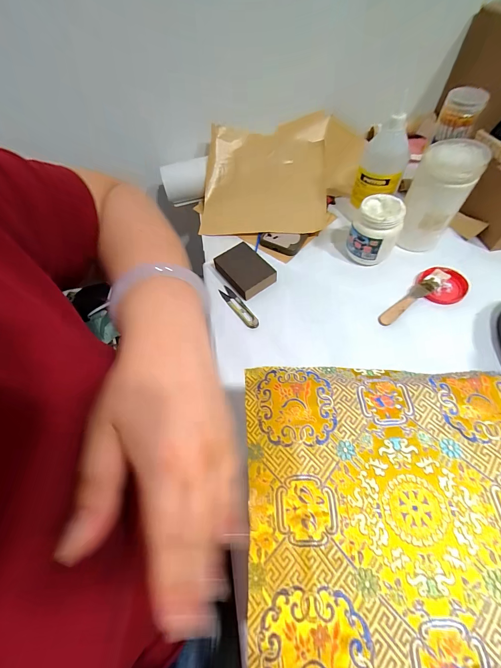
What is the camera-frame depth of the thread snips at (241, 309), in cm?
47.8
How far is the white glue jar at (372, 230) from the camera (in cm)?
48.0
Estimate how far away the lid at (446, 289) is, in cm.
46.5
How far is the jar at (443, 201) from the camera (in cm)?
46.8
